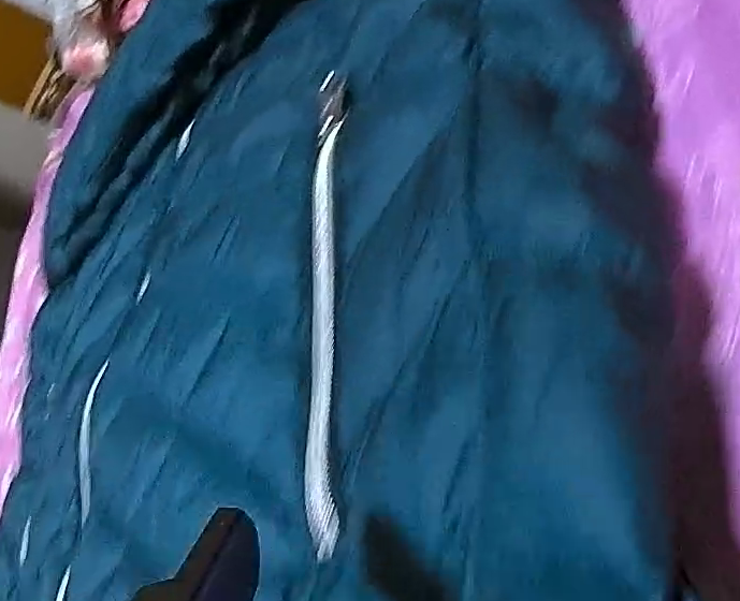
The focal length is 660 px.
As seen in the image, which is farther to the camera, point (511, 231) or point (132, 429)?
point (132, 429)

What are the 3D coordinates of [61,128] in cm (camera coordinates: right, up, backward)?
(-61.7, 34.9, -119.1)

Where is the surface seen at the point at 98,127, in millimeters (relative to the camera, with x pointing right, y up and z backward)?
(-203, 130, -453)

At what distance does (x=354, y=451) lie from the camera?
0.160 metres

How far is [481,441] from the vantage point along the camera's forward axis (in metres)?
0.119

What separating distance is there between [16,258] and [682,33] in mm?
1807

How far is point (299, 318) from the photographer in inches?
7.91

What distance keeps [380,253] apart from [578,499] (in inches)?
3.82

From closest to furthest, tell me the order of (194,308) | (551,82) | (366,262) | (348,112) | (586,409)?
(586,409)
(551,82)
(366,262)
(348,112)
(194,308)

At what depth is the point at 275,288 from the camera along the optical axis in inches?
8.49

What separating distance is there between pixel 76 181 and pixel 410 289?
41.8cm

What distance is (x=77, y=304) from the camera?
458 mm

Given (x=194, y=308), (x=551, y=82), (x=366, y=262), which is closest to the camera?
(x=551, y=82)

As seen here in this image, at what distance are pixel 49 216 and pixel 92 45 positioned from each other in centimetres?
71.4

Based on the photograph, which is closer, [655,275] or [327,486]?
[655,275]

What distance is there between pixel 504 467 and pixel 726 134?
0.092 m

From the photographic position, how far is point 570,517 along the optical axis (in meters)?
0.097

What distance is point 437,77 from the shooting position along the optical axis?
18.6 cm

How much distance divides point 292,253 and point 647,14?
0.133m

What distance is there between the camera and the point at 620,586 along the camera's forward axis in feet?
0.287

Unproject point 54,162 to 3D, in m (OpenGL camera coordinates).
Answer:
(-0.577, 0.257, -1.095)

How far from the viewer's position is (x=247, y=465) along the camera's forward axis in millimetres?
192

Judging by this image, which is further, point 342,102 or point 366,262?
point 342,102
